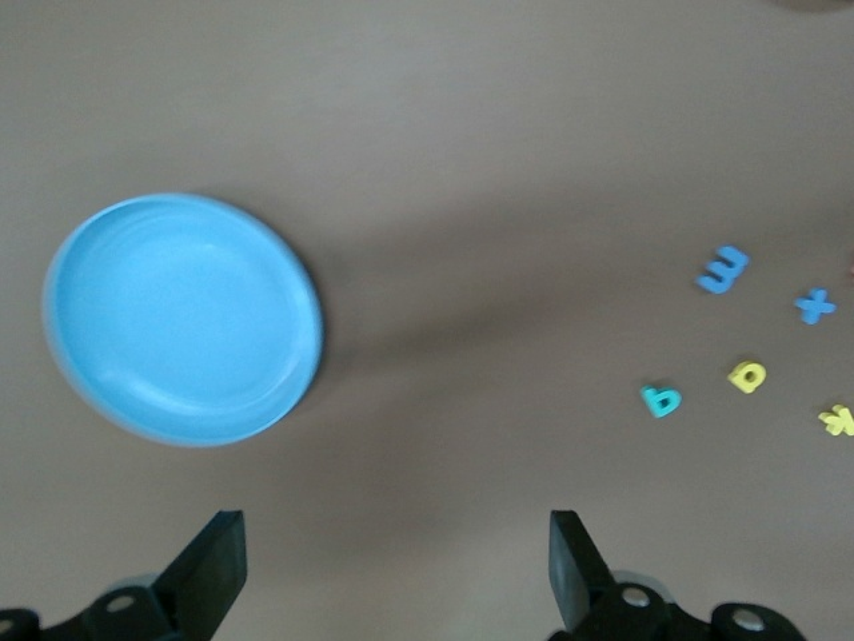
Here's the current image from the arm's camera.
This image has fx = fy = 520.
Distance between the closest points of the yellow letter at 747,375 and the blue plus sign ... 5 centimetres
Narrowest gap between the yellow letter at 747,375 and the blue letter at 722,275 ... 7 centimetres
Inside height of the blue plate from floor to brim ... 2 centimetres
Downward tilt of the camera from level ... 72°
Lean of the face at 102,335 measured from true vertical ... 70°
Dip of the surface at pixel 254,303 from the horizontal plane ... 1°
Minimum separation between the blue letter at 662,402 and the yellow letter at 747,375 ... 5 centimetres
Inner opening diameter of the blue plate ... 19 centimetres
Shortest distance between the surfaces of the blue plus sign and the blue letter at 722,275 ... 6 centimetres
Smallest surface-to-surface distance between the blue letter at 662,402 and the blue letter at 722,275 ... 9 centimetres
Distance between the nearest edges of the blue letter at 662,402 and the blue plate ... 27 centimetres
